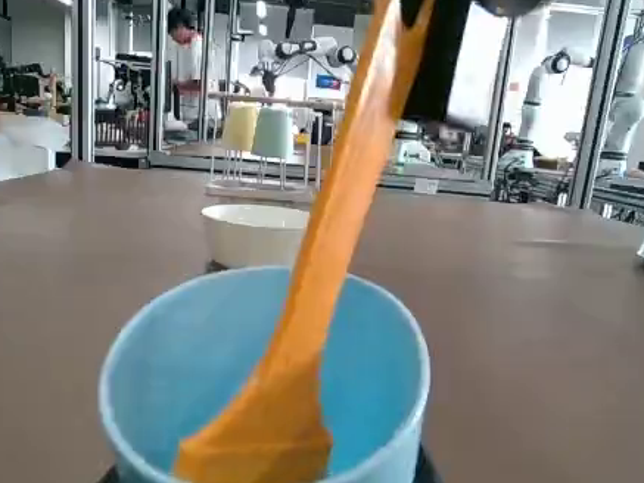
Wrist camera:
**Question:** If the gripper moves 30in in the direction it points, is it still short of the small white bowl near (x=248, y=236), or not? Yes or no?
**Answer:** no

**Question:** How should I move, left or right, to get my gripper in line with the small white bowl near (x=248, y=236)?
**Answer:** Confirmed: left.

